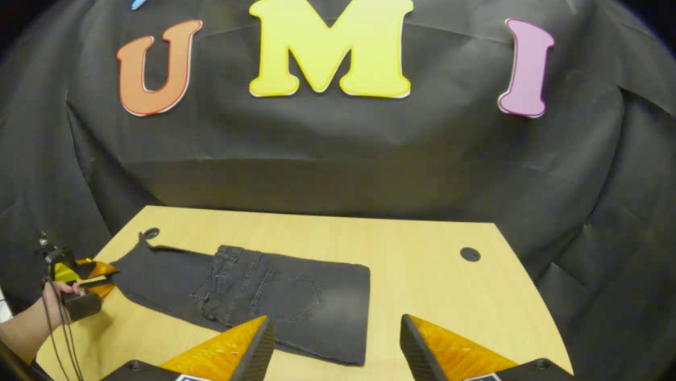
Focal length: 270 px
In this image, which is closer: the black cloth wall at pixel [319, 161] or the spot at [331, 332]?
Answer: spot at [331, 332]
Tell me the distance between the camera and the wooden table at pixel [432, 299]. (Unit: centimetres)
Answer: 43.5
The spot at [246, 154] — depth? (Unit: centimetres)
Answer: 59.2
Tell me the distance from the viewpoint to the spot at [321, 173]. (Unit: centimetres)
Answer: 61.6
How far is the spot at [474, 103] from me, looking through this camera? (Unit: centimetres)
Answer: 50.2
